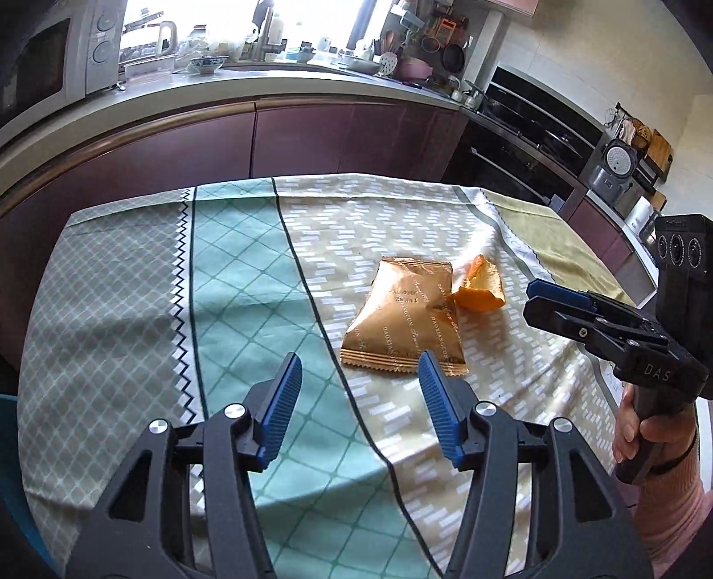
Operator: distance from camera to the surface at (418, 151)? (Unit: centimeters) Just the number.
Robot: 126.2
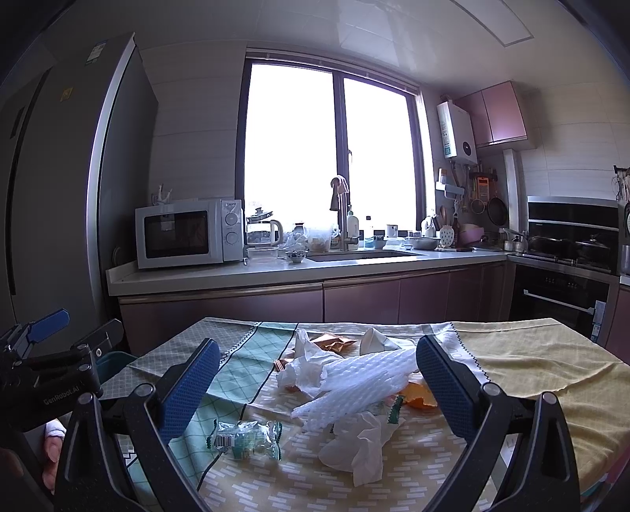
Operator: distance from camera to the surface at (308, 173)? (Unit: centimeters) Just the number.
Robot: 146.2
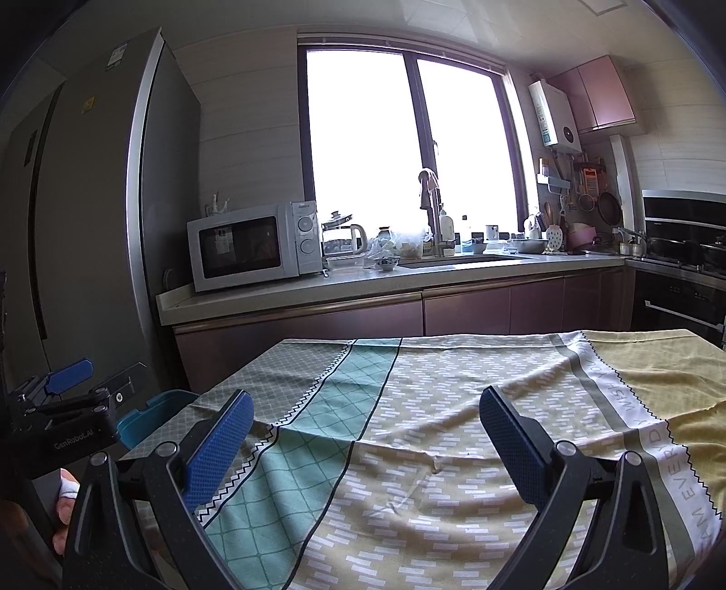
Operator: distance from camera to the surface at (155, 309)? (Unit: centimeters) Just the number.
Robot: 61.9
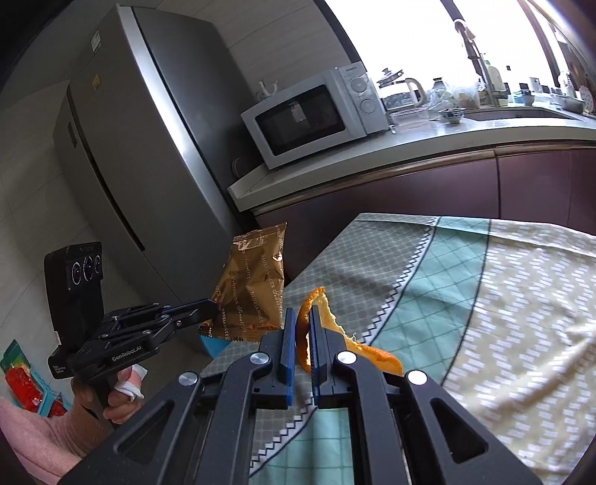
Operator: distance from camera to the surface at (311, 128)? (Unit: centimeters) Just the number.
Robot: 66.0
